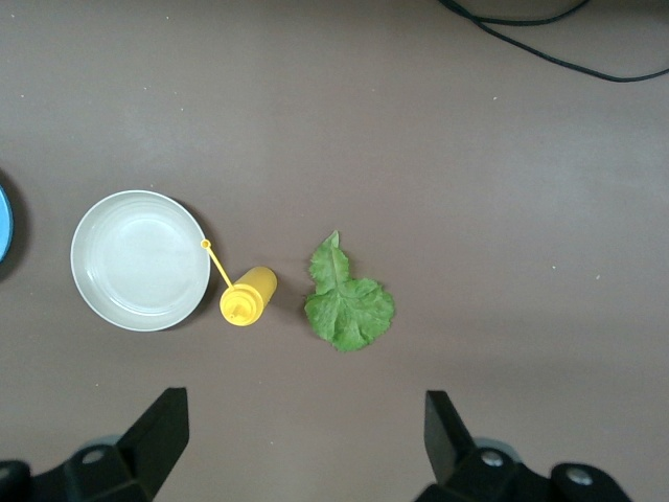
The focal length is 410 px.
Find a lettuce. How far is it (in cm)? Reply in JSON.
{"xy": [348, 303], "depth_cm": 56.3}
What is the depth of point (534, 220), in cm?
55.6
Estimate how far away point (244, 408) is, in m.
0.594
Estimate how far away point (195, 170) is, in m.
0.563
